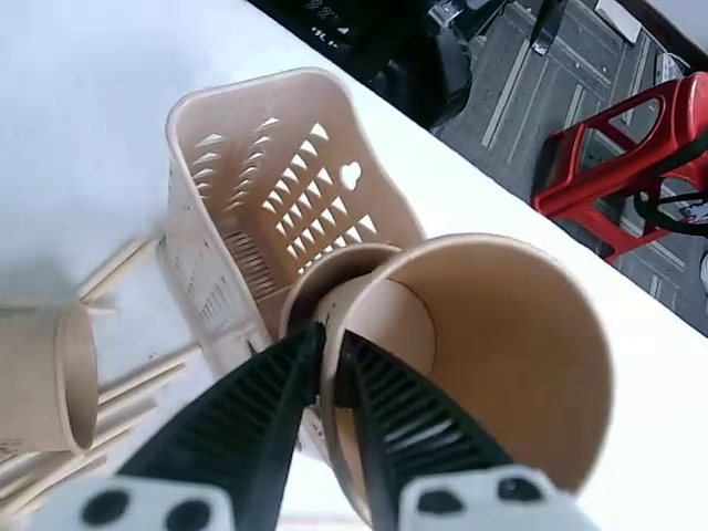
Quick one: depth of the red stool?
approximately 1037 mm
Camera distance of the beige basket located at (267, 188)?
approximately 285 mm
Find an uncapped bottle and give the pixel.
no uncapped bottle visible
